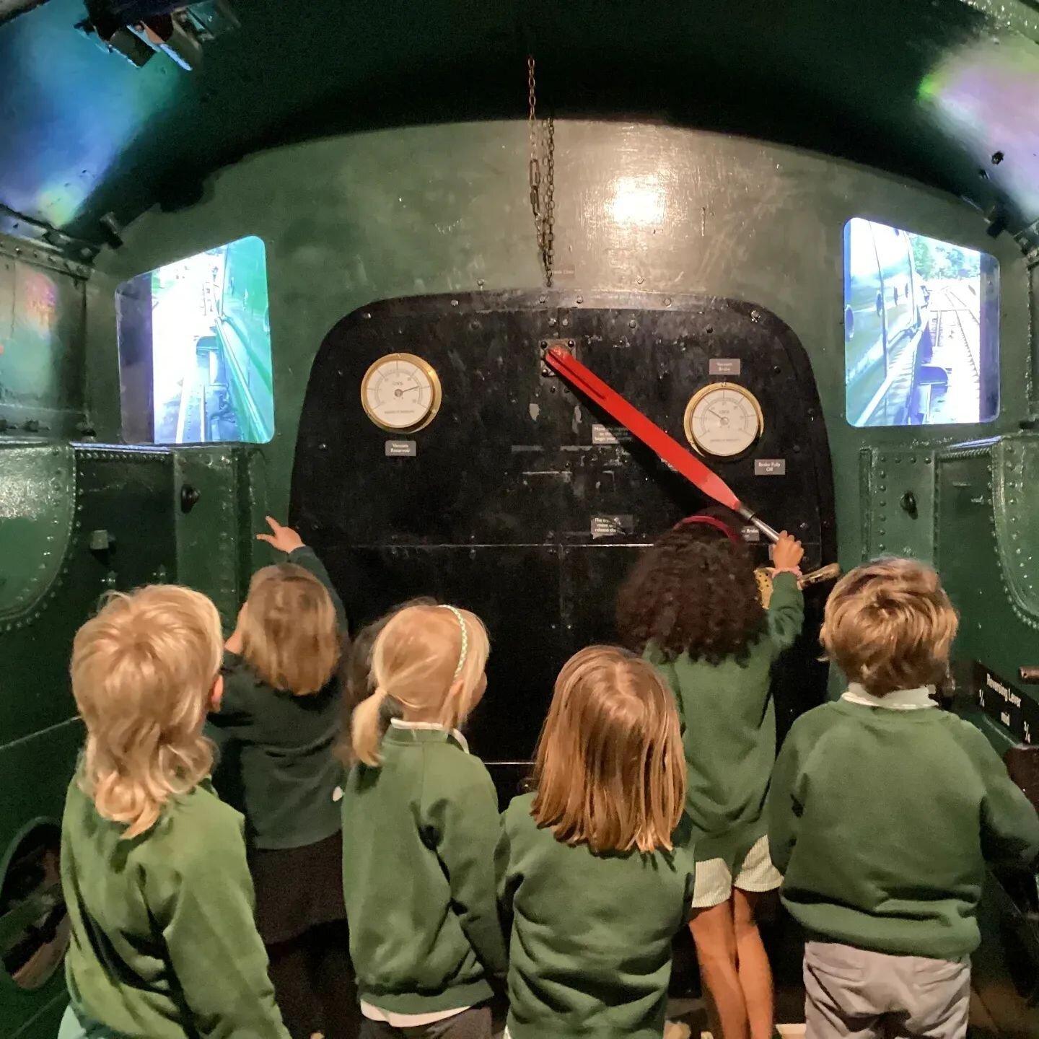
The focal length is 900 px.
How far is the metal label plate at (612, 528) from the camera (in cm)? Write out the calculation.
Opposite edges: (590, 527), (635, 524)
Real span: about 15.6 cm
Span in pixels = sqrt((635 - 590)^2 + (527 - 524)^2) = 45 px
Distance from the camera = focal length * real span / span in pixels = 900 * 15.6 / 45 = 312.0 cm
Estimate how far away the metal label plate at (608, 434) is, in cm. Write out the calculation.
Opposite edges: (591, 436), (631, 436)
Real span: about 14.0 cm
Span in pixels = 631 - 591 = 40 px
Distance from the camera = focal length * real span / span in pixels = 900 * 14.0 / 40 = 315.0 cm
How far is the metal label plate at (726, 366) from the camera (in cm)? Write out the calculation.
Opposite edges: (708, 367), (741, 367)
Real span: about 11.2 cm
Span in pixels = 741 - 708 = 33 px
Distance from the camera = focal length * real span / span in pixels = 900 * 11.2 / 33 = 305.5 cm
